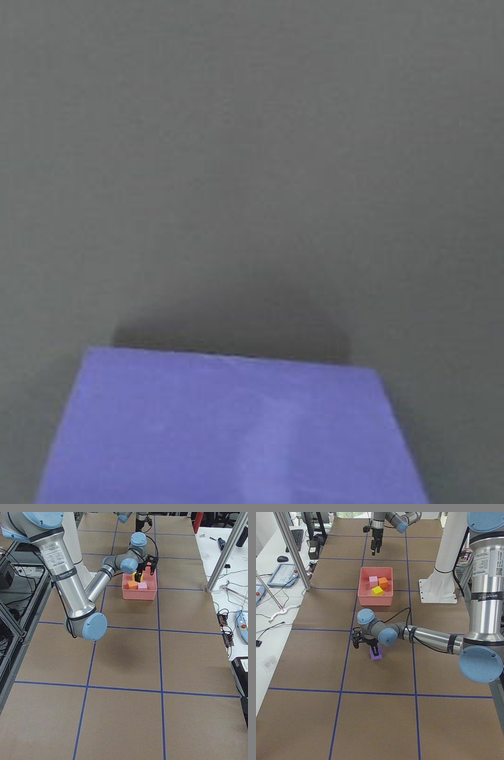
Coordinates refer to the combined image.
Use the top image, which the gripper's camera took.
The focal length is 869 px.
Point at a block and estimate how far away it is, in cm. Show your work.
Position in the image: (235, 469)
Endpoints: (45, 462), (412, 462)
Apparent size = 412 - 45 = 367 px
Real size ≈ 5.9 cm
Distance from the camera = focal length × real size / apparent size = 869 × 5.9 / 367 = 14.0 cm
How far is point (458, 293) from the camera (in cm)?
18.6
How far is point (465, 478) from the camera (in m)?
0.19
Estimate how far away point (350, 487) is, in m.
0.13
